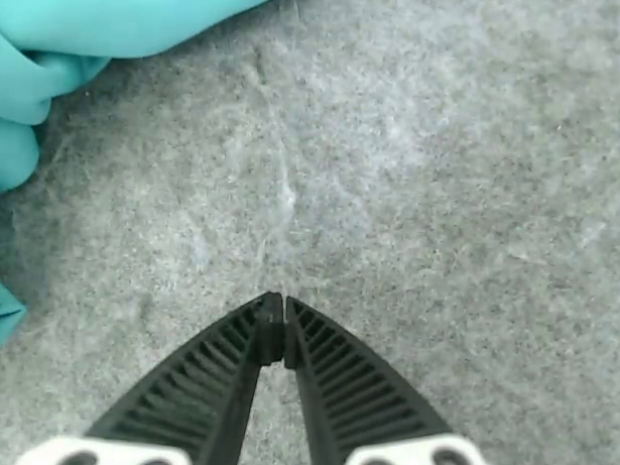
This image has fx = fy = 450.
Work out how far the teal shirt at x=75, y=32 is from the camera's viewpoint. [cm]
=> 11.8 cm
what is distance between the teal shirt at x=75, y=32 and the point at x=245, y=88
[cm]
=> 4.9 cm
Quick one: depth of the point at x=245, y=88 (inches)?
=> 5.7 in
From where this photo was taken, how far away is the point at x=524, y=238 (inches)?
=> 5.4 in
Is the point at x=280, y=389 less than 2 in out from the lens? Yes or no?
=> No
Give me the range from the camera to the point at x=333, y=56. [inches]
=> 5.7 in
